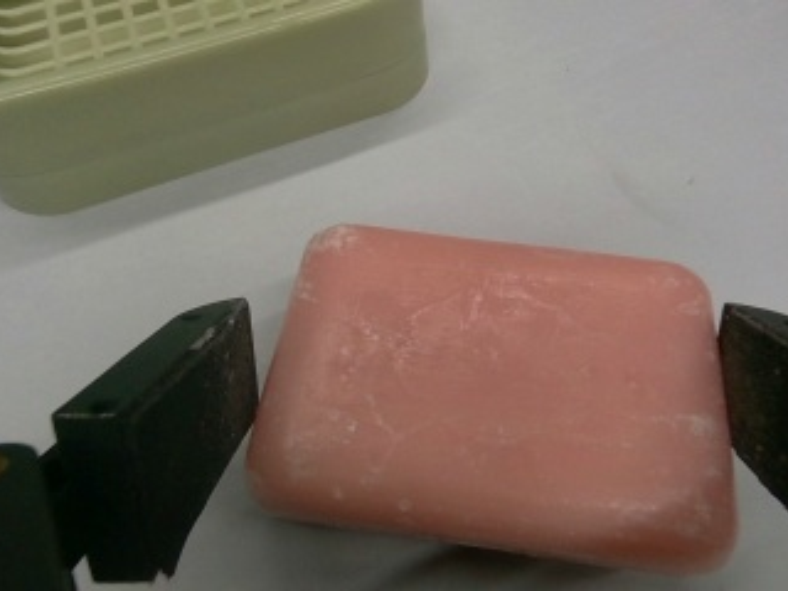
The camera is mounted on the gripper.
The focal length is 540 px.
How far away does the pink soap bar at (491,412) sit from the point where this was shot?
It's about 7.6 centimetres away.
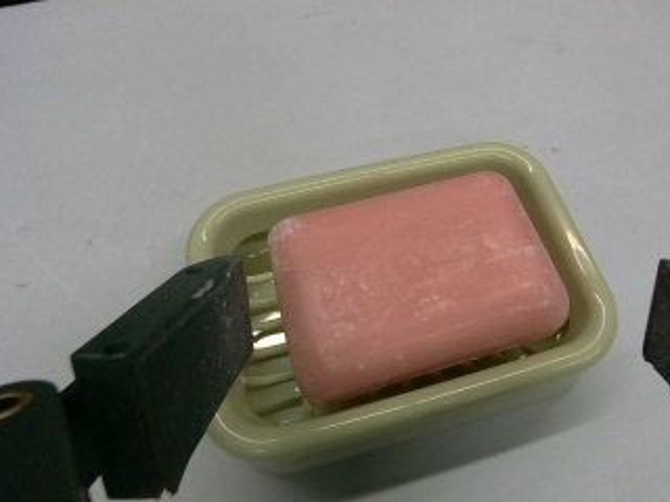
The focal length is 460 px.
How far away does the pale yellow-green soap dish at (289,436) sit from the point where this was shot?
It's about 11.5 centimetres away.
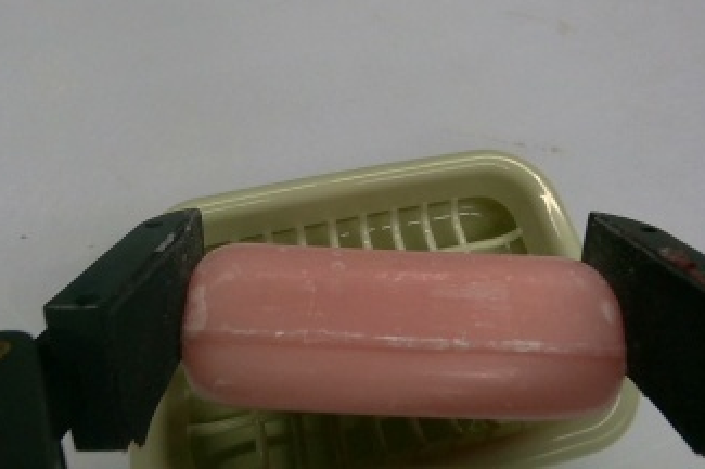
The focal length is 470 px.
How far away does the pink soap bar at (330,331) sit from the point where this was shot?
It's about 7.6 centimetres away.
